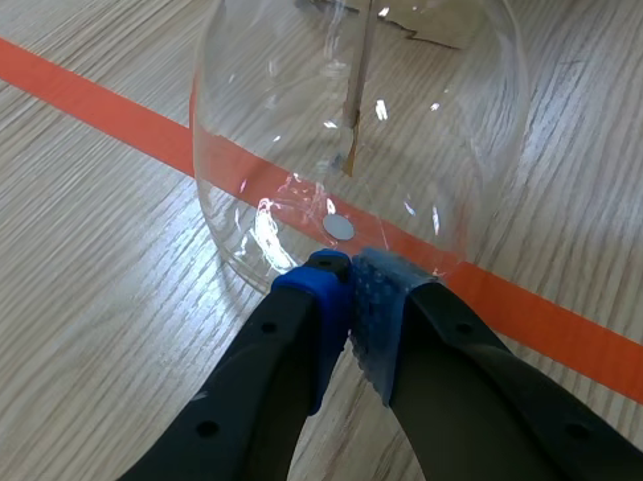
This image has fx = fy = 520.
From the viewpoint, point [600, 398] is farther than point [248, 345] by approximately 76 millimeters.
Of point [185, 329] and point [551, 149], the one farther from the camera is point [551, 149].
Of point [277, 83] and point [619, 13], the one farther from the camera is point [619, 13].
